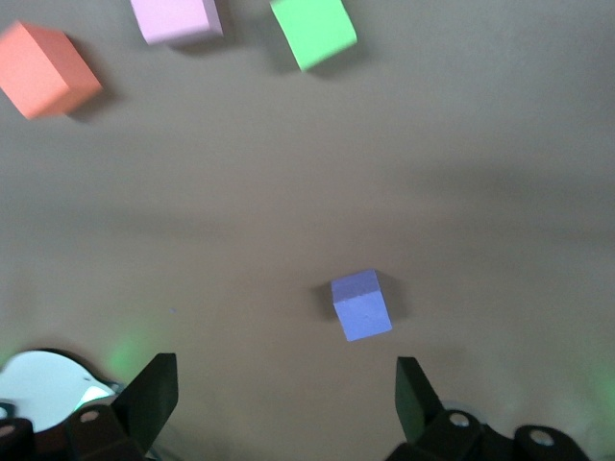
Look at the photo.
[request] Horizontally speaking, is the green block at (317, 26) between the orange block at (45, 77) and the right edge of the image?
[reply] Yes
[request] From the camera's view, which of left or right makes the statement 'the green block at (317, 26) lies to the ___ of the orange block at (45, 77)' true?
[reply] Right
